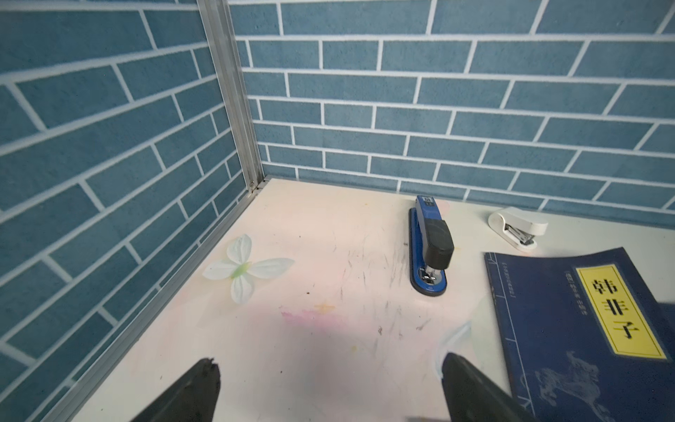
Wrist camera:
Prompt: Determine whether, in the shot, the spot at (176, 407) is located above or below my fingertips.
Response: below

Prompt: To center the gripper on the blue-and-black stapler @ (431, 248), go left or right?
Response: right

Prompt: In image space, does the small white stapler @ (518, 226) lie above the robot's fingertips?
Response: yes

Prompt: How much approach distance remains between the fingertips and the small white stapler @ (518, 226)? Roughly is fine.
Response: 22 cm

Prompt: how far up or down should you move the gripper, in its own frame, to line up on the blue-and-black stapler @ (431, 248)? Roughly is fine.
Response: 5 cm down

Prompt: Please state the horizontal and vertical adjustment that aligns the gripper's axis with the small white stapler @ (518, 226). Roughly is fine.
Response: 25 cm to the right, 6 cm down

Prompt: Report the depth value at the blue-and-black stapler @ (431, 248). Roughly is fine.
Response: 26 cm

